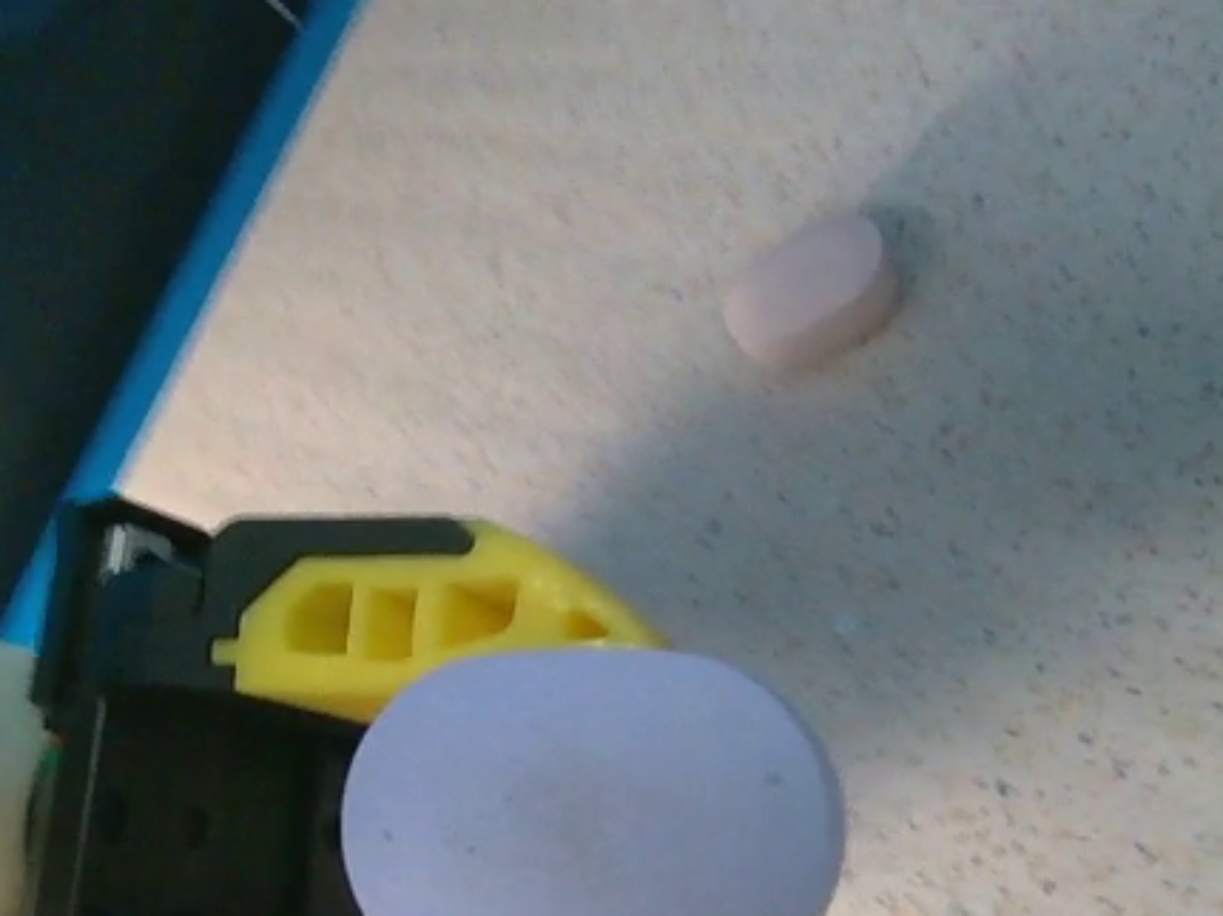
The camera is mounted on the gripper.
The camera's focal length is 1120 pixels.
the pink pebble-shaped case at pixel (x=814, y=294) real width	60 millimeters
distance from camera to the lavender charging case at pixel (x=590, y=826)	124 millimeters
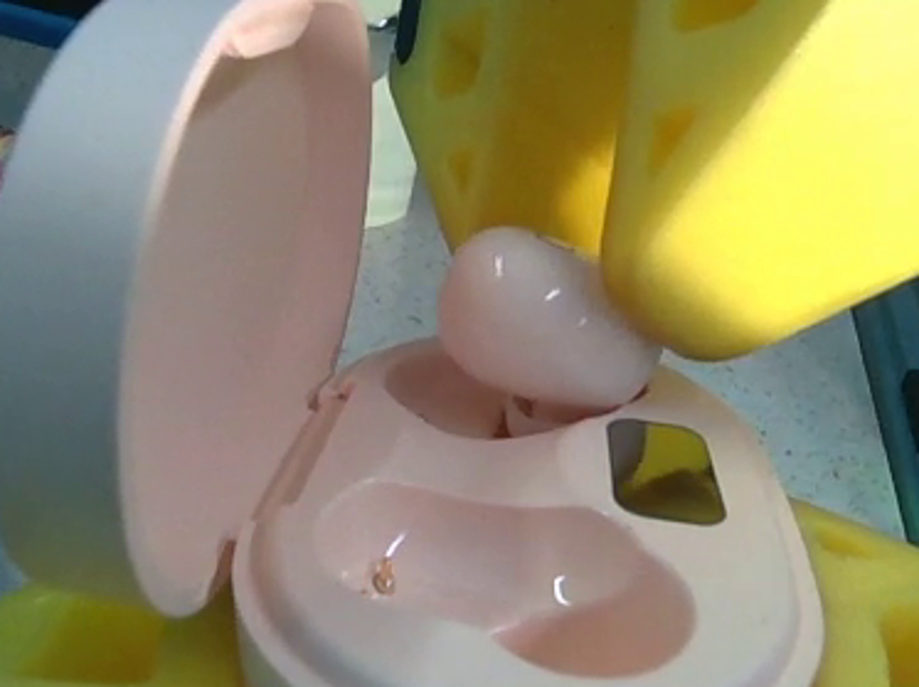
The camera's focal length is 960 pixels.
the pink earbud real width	13 millimeters
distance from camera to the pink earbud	78 millimeters
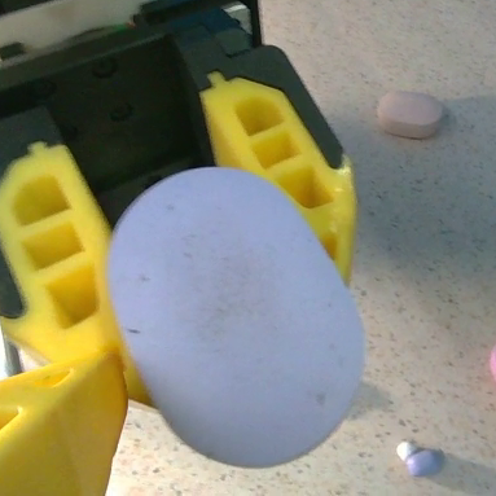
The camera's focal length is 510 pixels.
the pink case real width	44 millimeters
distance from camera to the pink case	467 millimeters
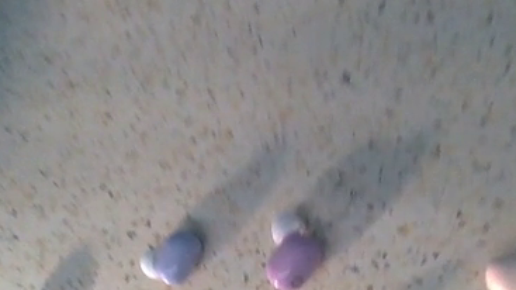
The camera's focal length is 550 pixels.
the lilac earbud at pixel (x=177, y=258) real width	16 millimeters
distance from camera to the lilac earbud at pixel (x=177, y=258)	211 millimeters
